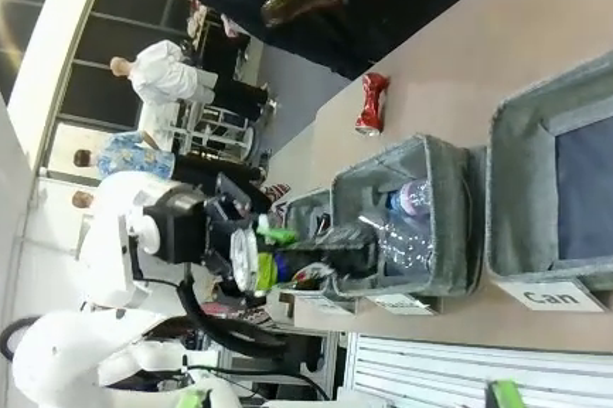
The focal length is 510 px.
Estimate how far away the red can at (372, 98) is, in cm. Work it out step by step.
True size ~ 13.0 cm
Edges: (368, 134), (376, 73)
Size in pixels = sqrt((376 - 368)**2 + (134 - 73)**2) = 62 px
Depth = focal length * true size / size in pixels = 510 * 13.0 / 62 = 106.9 cm
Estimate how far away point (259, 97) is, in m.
4.62
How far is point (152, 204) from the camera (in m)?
0.54
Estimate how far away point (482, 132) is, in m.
0.74
